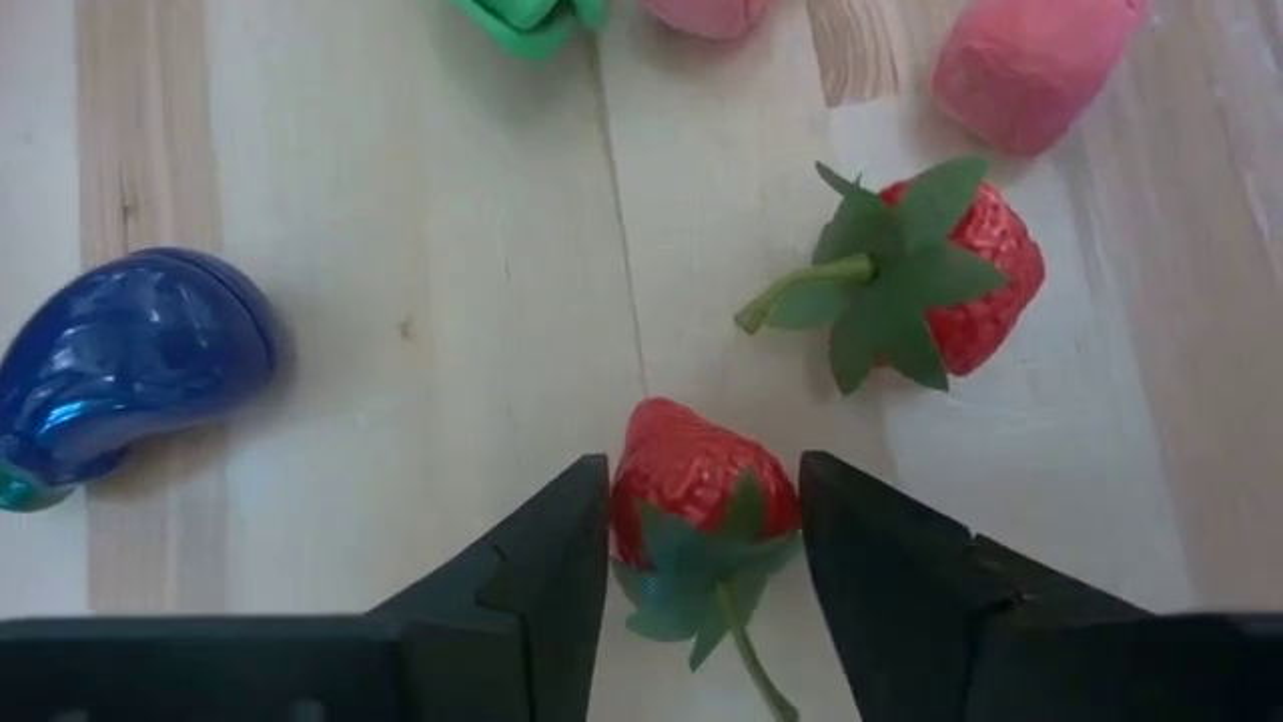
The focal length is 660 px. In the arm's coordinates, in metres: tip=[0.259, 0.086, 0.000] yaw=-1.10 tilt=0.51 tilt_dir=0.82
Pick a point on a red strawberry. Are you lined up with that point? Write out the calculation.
Red strawberry: at (688, 460)
Where the gripper would land: (707, 476)
Offset right in the image ≈ -0.002 m
Offset up in the image ≈ 0.003 m
Image right, in the arm's axes = (cos(yaw), sin(yaw)) = (cos(-1.10), sin(-1.10)) = (0.454, -0.891)
Image up, in the arm's axes = (-sin(yaw), cos(yaw)) = (0.891, 0.454)
Move = offset right · image right + offset up · image up = -0.002 · (0.454, -0.891) + 0.003 · (0.891, 0.454) = (0.002, 0.003) m
Target = tip + move = (0.259, 0.086) + (0.002, 0.003) = (0.261, 0.089) m
Length of the move = √(0.002² + 0.003²) = 0.004 m
Lined up (within 0.02 m)? 0.004 < 0.02, so yes
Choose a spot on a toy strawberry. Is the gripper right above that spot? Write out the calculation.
Toy strawberry: at (919, 283)
Where the gripper would land: (707, 476)
Offset right in the image ≈ 0.032 m
Offset up in the image ≈ 0.030 m
Image right, in the arm's axes = (cos(yaw), sin(yaw)) = (cos(-1.10), sin(-1.10)) = (0.454, -0.891)
Image up, in the arm's axes = (-sin(yaw), cos(yaw)) = (0.891, 0.454)
Move = offset right · image right + offset up · image up = 0.032 · (0.454, -0.891) + 0.030 · (0.891, 0.454) = (0.041, -0.015) m
Target = tip + move = (0.259, 0.086) + (0.041, -0.015) = (0.300, 0.071) m
Length of the move = √(0.041² + (-0.015)²) = 0.044 m
Lined up (within 0.02 m)? 0.044 ≥ 0.02, so no
